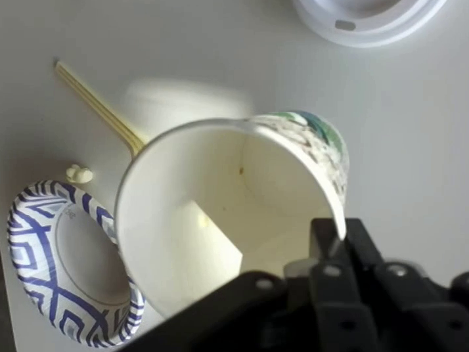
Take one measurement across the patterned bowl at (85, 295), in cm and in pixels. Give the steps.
True span ≈ 14.7 cm
Edges: (40, 182), (103, 347)
Span in the image = √((103 − 40)² + (347 − 182)²) = 177 px
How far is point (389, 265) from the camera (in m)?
0.133
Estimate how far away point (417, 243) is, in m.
0.287
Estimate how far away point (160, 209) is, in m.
0.189
